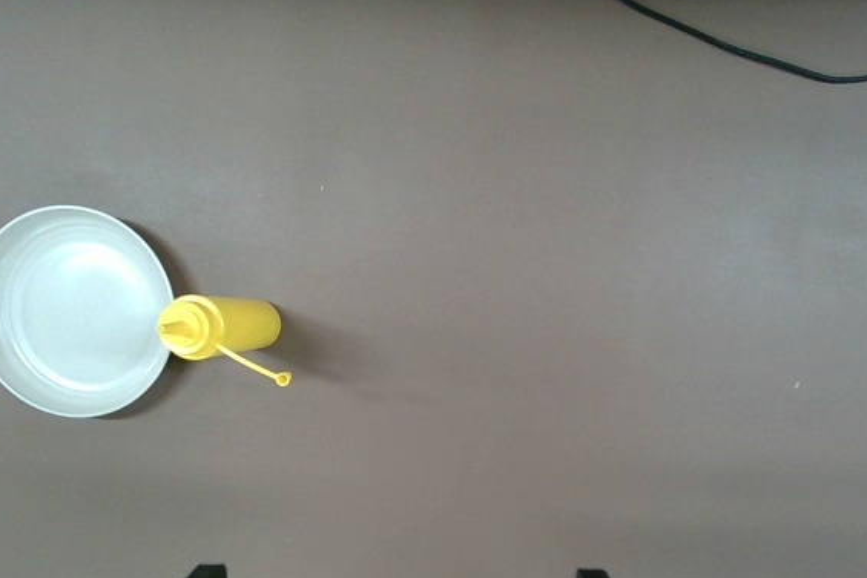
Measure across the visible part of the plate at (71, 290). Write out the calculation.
Actual size: about 19.8 cm
Edges: (70, 206), (70, 416)
Size in the image = 416 - 206 = 210 px
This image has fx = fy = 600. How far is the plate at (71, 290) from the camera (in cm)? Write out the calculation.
Depth = focal length * actual size / size in the image = 600 * 19.8 / 210 = 56.6 cm
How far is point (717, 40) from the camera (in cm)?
52.1
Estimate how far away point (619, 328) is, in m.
0.553
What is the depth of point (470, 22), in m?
0.530
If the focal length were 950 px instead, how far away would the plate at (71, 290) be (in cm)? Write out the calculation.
Depth = focal length * actual size / size in the image = 950 * 19.8 / 210 = 89.6 cm
